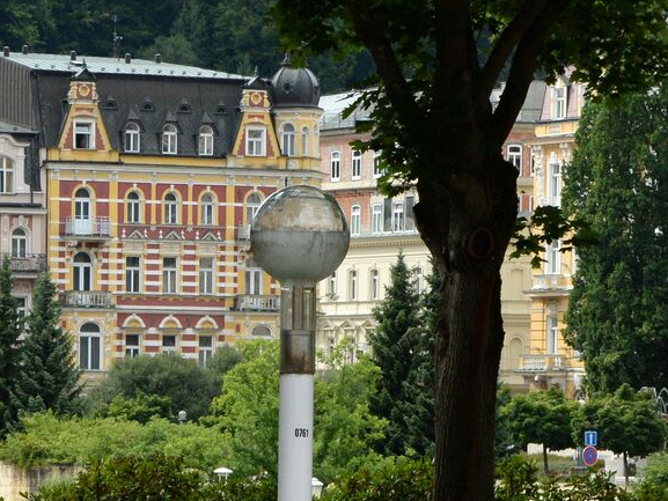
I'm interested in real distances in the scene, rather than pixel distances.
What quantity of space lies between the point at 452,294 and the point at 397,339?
202ft

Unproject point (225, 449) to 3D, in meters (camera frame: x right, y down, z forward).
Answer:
(-3.05, 5.59, 71.09)

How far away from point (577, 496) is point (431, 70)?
137 inches

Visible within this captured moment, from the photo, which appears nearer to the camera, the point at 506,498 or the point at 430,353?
the point at 506,498

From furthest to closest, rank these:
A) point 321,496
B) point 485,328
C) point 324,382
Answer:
point 324,382
point 321,496
point 485,328

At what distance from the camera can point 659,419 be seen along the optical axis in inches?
2921

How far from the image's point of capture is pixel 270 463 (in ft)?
213

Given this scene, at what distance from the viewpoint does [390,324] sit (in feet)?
252

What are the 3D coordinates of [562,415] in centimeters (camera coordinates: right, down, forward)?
(702, 510, 7825)

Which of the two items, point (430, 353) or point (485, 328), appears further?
point (430, 353)

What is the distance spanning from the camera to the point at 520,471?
63.6 feet

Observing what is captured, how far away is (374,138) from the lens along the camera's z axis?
15.8m

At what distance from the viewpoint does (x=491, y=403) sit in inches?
601

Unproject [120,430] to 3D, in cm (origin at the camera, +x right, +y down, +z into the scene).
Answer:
(-643, 545, 7639)

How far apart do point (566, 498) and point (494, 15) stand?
3.61 metres

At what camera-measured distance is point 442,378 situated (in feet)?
50.3

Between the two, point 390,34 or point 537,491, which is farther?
point 537,491

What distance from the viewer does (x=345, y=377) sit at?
232ft

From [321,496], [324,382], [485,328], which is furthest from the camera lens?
[324,382]

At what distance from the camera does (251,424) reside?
2680 inches

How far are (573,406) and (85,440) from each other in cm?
1518

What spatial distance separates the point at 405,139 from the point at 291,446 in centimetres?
300

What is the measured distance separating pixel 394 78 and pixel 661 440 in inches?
2351
